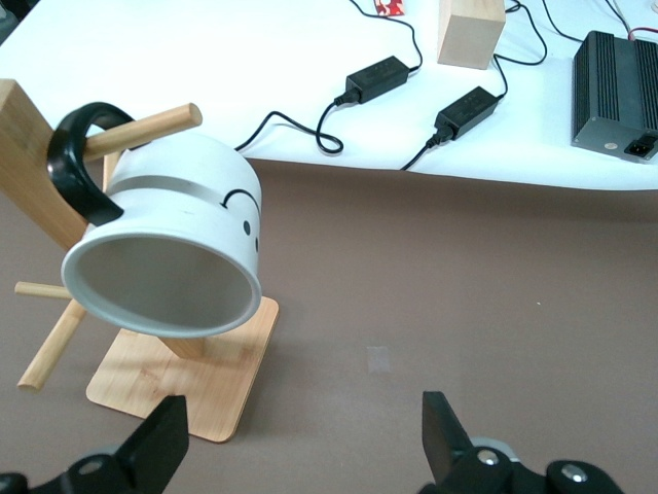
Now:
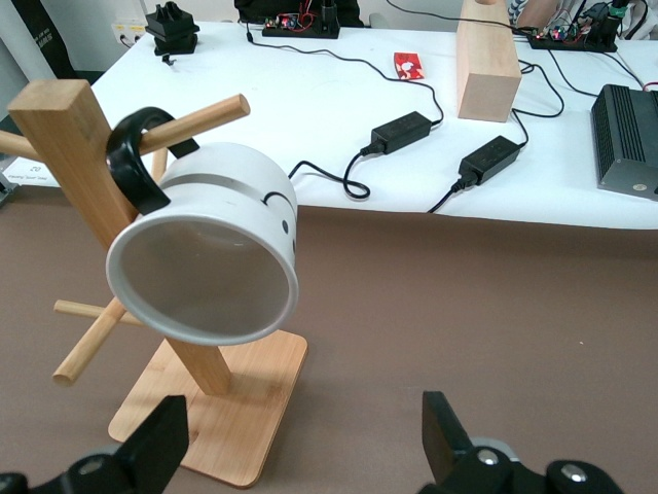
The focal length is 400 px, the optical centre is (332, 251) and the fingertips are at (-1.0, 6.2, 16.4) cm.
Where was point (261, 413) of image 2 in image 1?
[235, 374]
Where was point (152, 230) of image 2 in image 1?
[106, 244]
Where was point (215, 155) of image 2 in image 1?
[170, 151]
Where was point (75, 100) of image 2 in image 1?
[4, 107]
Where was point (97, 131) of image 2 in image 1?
[34, 136]
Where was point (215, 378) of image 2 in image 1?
[188, 345]
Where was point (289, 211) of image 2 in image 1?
[251, 207]
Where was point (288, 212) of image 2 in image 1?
[250, 209]
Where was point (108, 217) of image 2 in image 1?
[59, 218]
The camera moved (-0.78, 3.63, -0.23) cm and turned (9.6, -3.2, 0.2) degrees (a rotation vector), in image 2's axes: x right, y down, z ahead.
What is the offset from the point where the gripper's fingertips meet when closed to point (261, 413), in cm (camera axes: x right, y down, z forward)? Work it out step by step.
Same point in image 1: (235, 374)
Lens distortion: small
With the camera's turn undone = (235, 374) rotated by (-9.6, 3.2, -0.2) degrees = (253, 450)
Shift in y = 450 − 413 = 37 px
Pixels from centre = 450 − 251 = 199 px
Depth = (focal length × move down − pixels from centre × move ahead) / shift = (400 × 3.63 − 199 × (-0.23)) / 37 = (1452 − (-45.77)) / 37 = 1497.77 / 37 = 40.5 cm
Right of the camera = (x − centre x) × depth / focal length = (261 − 332) × 40.5 / 400 = -7.2 cm
Down from the camera = (y − centre y) × depth / focal length = (413 − 251) × 40.5 / 400 = 16.4 cm
Offset = (right, down, depth) − fingertips = (-7.2, 16.4, 40.5) − (-1.0, 6.2, 16.4) = (-6.2, 10.2, 24.1) cm
Is that point where the fingertips would close? no
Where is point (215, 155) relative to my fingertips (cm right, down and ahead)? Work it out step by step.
Same point in image 1: (170, 151)
Lens distortion: small
With the camera's turn undone = (170, 151) rotated by (-9.6, 3.2, -0.2) degrees = (199, 222)
Shift in y = 222 − 155 = 67 px
Pixels from centre = 222 − 251 = -29 px
Depth = (focal length × move down − pixels from centre × move ahead) / shift = (400 × 3.63 − (-29) × (-0.23)) / 67 = (1452 − 6.67) / 67 = 1445.33 / 67 = 21.6 cm
Right of the camera = (x − centre x) × depth / focal length = (215 − 332) × 21.6 / 400 = -6.3 cm
Down from the camera = (y − centre y) × depth / focal length = (155 − 251) × 21.6 / 400 = -5.2 cm
Offset = (right, down, depth) − fingertips = (-6.3, -5.2, 21.6) − (-1.0, 6.2, 16.4) = (-5.3, -11.4, 5.2) cm
Is that point where the fingertips would close? no
